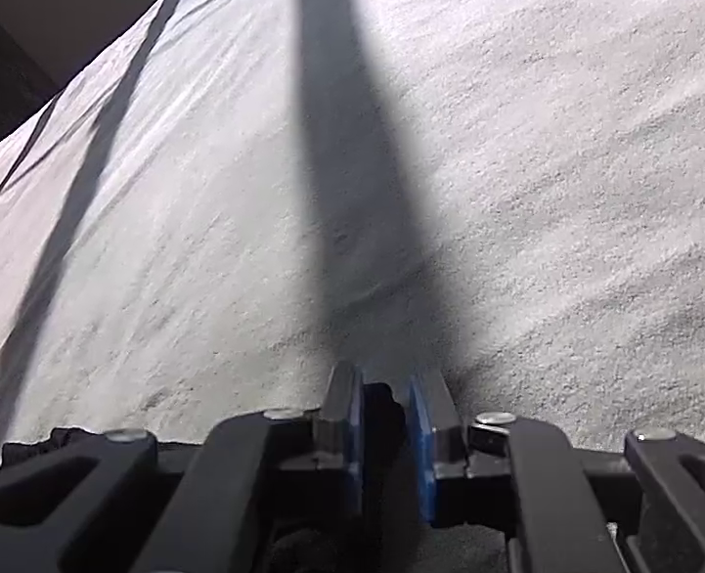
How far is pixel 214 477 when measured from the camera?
0.273ft

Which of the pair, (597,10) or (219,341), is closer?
(597,10)

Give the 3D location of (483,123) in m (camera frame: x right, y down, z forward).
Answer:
(0.051, -0.063, 0.277)

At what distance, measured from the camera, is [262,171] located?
394 millimetres

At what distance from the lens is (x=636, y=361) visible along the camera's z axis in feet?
0.55

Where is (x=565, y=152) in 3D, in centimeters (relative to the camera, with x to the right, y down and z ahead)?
(7.1, -4.4, 23.2)

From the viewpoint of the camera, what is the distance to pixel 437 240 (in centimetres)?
25.3

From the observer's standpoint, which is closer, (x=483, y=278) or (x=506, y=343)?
(x=506, y=343)

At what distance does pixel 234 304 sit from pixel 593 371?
18.3 centimetres

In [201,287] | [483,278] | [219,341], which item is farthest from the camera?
[201,287]

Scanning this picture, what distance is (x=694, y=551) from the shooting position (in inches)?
2.48

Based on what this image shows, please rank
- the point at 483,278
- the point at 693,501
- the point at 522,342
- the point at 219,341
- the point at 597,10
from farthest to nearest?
the point at 219,341, the point at 597,10, the point at 483,278, the point at 522,342, the point at 693,501

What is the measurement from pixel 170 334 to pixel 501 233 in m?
0.18

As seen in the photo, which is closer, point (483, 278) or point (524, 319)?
point (524, 319)

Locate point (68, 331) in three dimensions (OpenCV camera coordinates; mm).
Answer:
(-181, 32, 442)

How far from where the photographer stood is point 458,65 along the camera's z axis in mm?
320

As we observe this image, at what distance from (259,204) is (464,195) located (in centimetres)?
14.3

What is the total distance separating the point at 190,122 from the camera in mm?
557

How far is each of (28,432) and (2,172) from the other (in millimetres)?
968

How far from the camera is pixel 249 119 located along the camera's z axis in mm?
468

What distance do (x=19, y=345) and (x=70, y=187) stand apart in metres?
0.26

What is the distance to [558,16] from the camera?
289 millimetres

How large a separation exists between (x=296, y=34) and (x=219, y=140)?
112 mm
